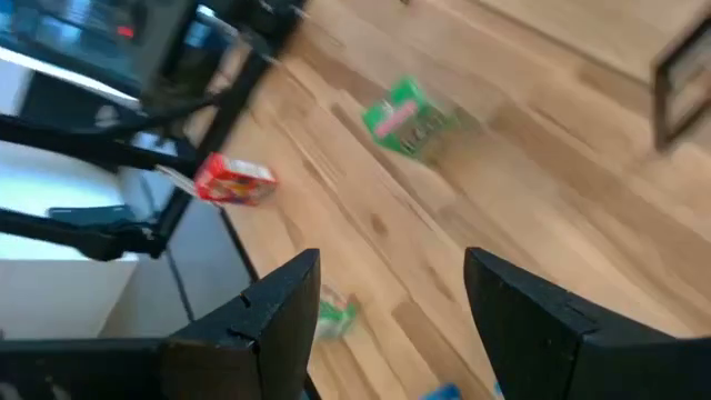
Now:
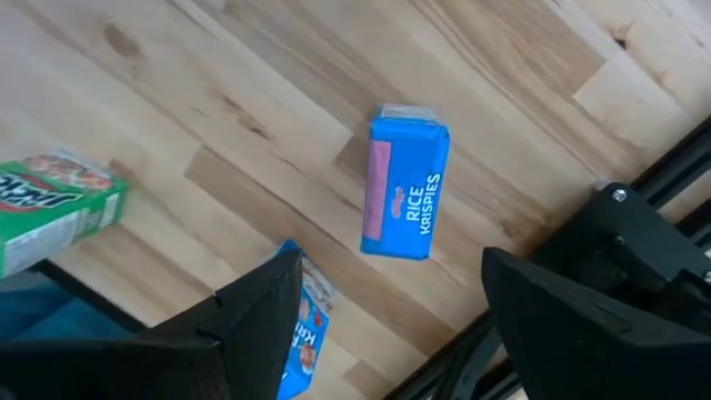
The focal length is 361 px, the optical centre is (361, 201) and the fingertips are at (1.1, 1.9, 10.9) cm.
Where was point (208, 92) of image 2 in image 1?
[419, 263]
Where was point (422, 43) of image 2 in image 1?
[577, 250]
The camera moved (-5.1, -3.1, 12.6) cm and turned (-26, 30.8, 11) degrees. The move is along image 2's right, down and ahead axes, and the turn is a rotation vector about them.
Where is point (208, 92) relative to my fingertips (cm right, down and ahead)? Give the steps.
Same point in image 1: (419, 263)
Lens distortion: small
Without the rotation = (419, 263) rotated by (26, -30.8, -11) degrees = (208, 98)
Disparity in y = 98 - 92 = 6 px, too small to triangulate
Estimated depth ~ 30.8 cm
Right of the camera = (x - centre x) * depth / focal length = (208 - 361) * 30.8 / 361 = -13.1 cm
Down from the camera = (y - centre y) * depth / focal length = (92 - 201) * 30.8 / 361 = -9.3 cm
From the fingertips = (right, down, depth) - fingertips = (-13.1, -9.3, 30.8) - (1.1, 1.9, 10.9) = (-14.2, -11.2, 19.9) cm
Between the fingers? no
